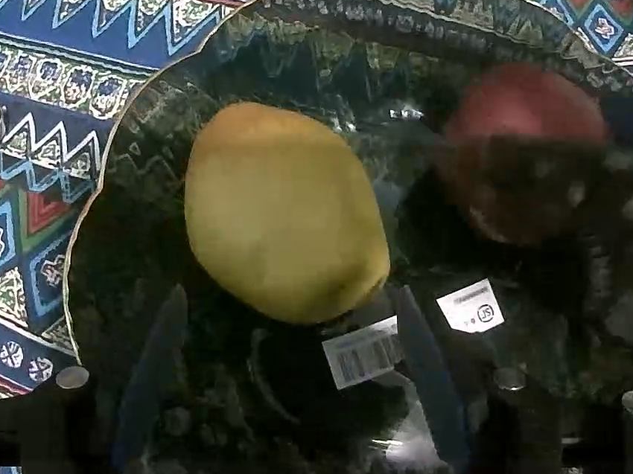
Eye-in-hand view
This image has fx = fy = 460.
Prompt: After rotating the photo 90 degrees clockwise, is the yellow fruit at (284, 213) lower or higher than the apple?
Response: Higher

Prompt: If this photo were flipped horizontally, left to right, would the yellow fruit at (284, 213) be on the right or left side of the apple?
Response: Right

Prompt: In top-left-origin pixel coordinates, is the y of the apple minus the y of the yellow fruit at (284, 213) positive or negative?
Response: Negative

